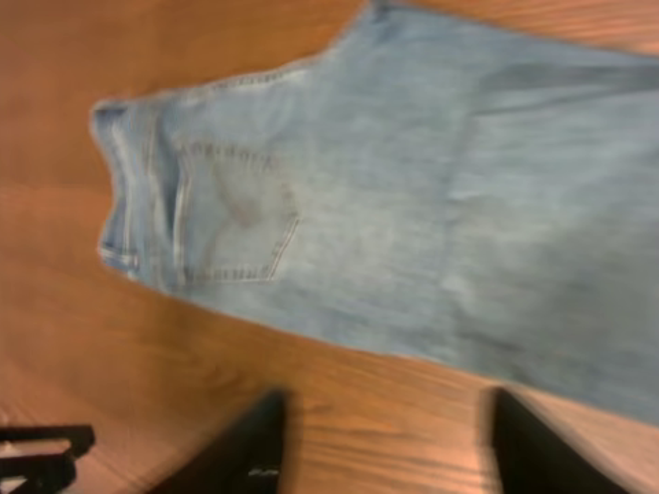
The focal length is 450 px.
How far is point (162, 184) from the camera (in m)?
0.482
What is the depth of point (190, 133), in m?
0.454
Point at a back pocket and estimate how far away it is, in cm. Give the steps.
Location: (236, 217)
Edge pixels: (235, 146), (235, 280)
Span in pixels = 280 - 146 = 134 px
Real span ~ 13.0 cm
Distance from the camera = focal length * real span / span in pixels = 450 * 13.0 / 134 = 43.7 cm
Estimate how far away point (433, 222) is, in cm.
32.6
